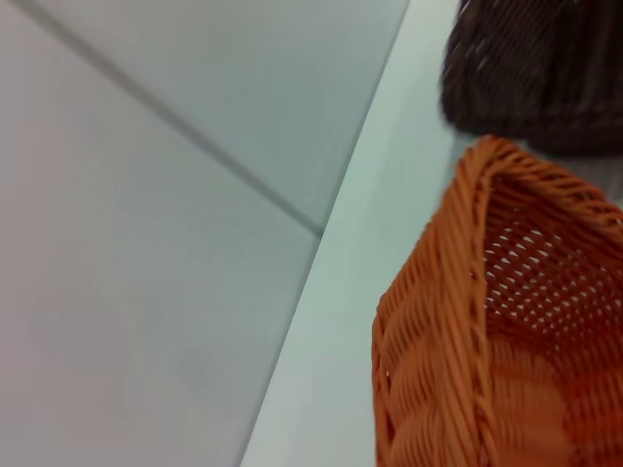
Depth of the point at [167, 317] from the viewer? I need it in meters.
0.476 m
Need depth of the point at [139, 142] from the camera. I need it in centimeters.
42.6 cm
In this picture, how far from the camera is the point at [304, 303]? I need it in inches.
20.6 in
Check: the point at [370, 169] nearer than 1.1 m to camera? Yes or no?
yes
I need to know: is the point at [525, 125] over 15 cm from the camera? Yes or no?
yes
